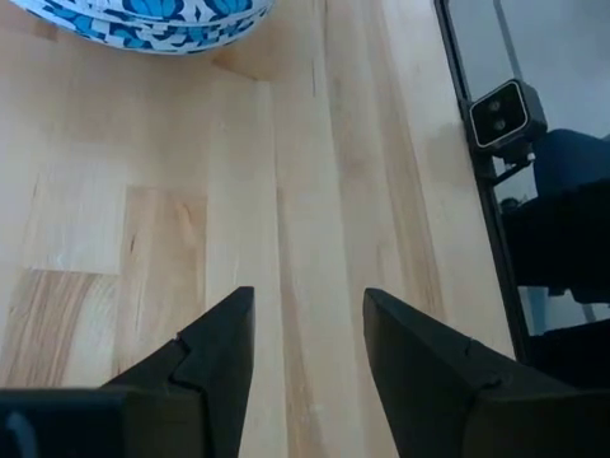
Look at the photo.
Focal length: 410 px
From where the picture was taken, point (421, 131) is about 13.6 in away.
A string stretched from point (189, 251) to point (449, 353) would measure 6.6 in.
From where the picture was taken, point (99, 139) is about 8.3 in away.
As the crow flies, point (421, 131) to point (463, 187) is 2.3 in.
